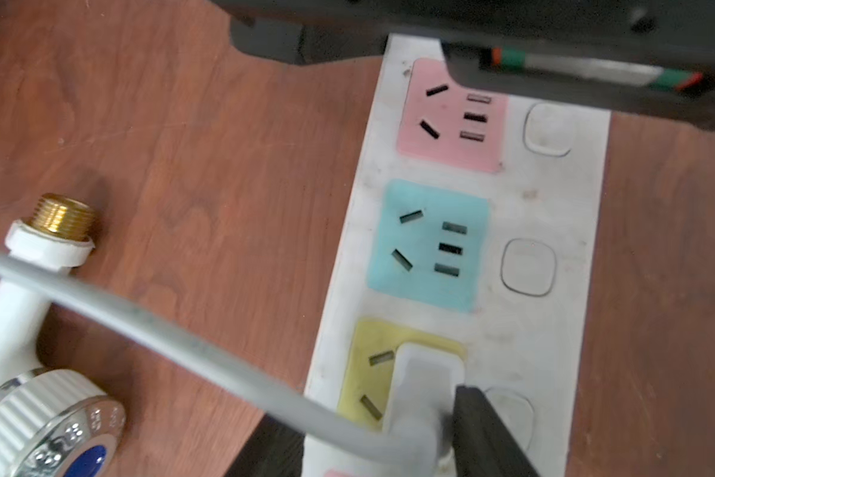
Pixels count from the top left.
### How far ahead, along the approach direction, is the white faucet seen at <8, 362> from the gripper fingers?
roughly 4.1 centimetres

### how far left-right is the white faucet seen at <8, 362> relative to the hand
left by 14.0 centimetres

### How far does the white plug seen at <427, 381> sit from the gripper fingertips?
roughly 1.5 centimetres

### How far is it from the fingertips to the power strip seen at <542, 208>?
roughly 7.1 centimetres

